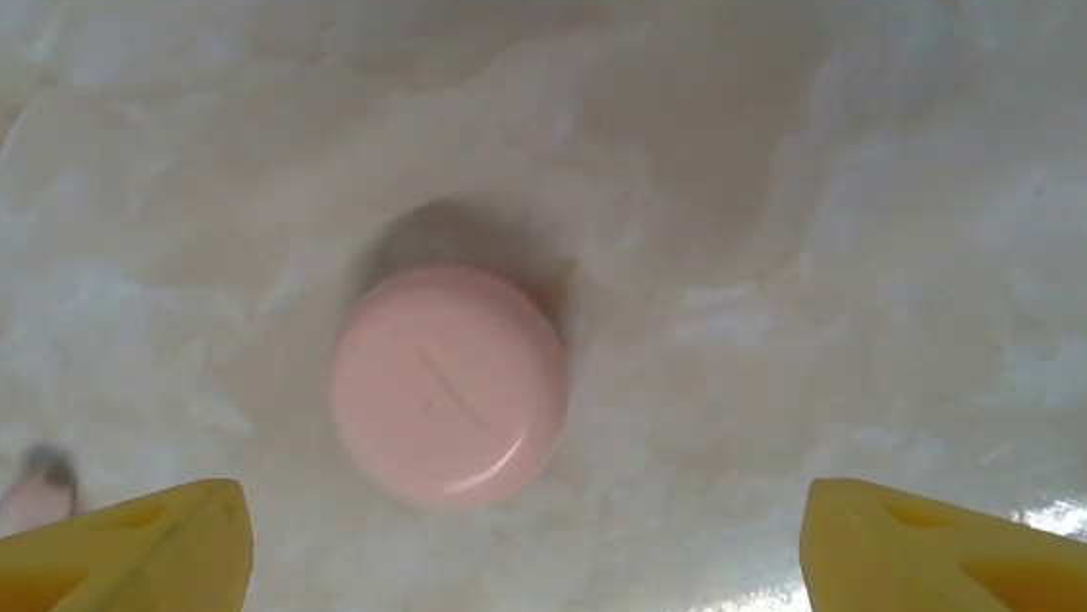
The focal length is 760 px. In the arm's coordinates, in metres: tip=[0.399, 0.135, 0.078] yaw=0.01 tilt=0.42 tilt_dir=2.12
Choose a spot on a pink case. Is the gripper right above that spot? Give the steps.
Pink case: pixel (450, 383)
Going straight down, the gripper lands at: (597, 370)
Error right in the picture ≈ -0.025 m
Error up in the picture ≈ 0.001 m
Picture right, in the arm's axes = (cos(yaw), sin(yaw)) = (cos(0.01), sin(0.01)) = (1.000, 0.010)
Picture up, in the arm's axes = (-sin(yaw), cos(yaw)) = (-0.010, 1.000)
Move = error right * picture right + error up * picture up = -0.025 * (1.000, 0.010) + 0.001 * (-0.010, 1.000) = (-0.025, 0.001) m
Goal = tip + move = (0.399, 0.135) + (-0.025, 0.001) = (0.374, 0.136) m
Length of the move = sqrt((-0.025)^2 + 0.001^2) = 0.025 m
Lined up (within 0.02 m)? 0.025 >= 0.02, so no
